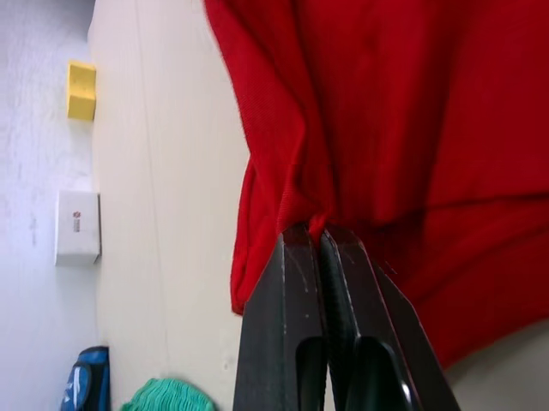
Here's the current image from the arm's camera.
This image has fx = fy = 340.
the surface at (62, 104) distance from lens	0.72 m.
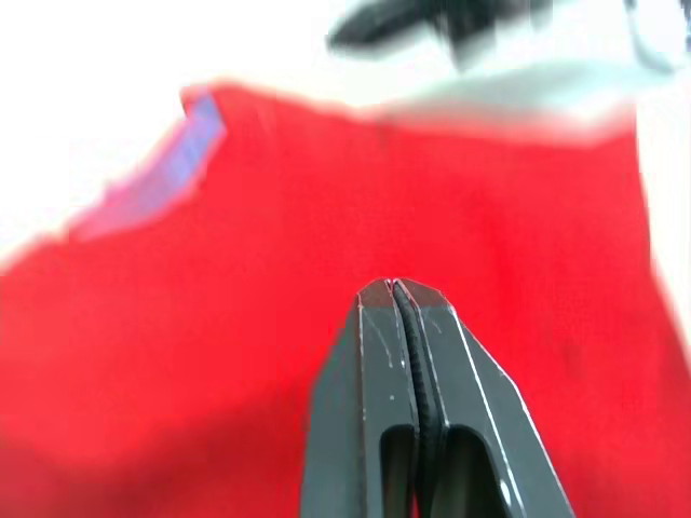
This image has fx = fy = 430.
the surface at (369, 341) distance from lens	0.07 m.
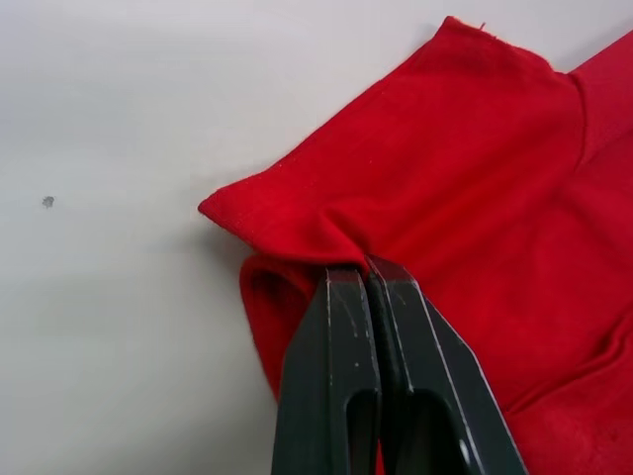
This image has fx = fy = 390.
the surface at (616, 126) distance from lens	0.14 m.
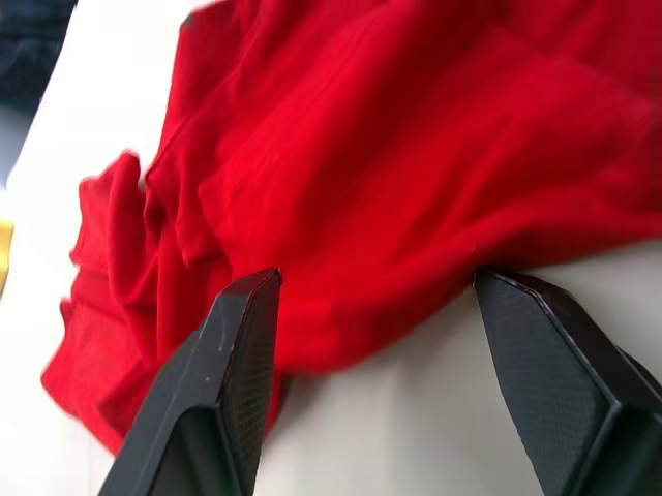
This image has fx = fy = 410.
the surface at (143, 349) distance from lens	0.17 m.
